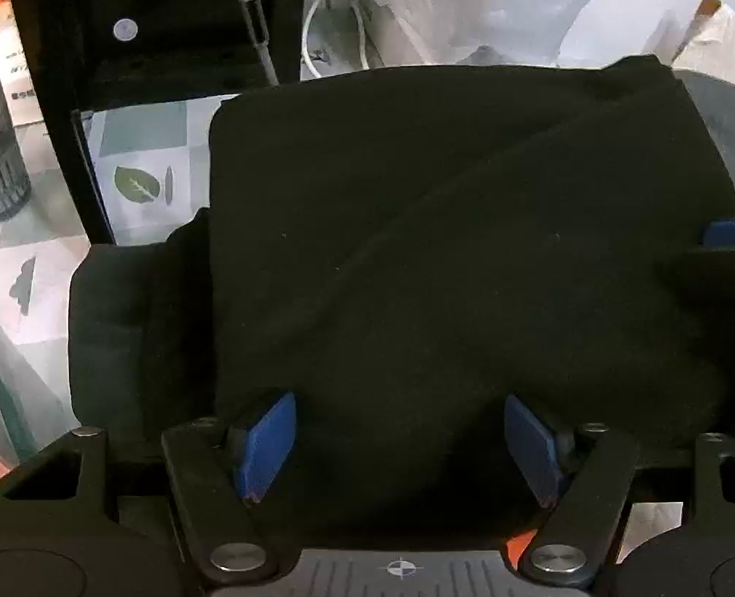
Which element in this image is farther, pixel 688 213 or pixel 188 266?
pixel 188 266

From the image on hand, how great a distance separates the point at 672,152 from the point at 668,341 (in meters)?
0.076

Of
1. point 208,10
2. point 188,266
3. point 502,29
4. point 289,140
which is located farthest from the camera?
point 208,10

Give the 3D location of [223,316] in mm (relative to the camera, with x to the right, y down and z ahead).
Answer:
(-44, 6, 160)

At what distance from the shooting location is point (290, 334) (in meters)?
0.155

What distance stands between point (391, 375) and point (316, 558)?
0.090m

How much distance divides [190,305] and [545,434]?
17.3cm

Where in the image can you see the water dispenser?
[170, 4]

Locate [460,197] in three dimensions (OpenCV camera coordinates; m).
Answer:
(0.029, -0.031, 0.164)

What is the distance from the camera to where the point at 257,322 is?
157mm

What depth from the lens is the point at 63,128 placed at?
0.918 feet

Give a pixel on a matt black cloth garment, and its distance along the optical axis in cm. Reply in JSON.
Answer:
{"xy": [468, 229], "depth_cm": 16.1}

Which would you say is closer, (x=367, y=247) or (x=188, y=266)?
(x=367, y=247)

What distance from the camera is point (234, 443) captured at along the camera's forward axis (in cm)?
9.9

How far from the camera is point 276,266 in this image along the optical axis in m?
0.161

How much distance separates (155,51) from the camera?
55.4 cm

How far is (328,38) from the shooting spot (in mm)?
652

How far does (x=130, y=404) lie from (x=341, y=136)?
181mm

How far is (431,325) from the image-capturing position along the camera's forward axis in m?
0.154
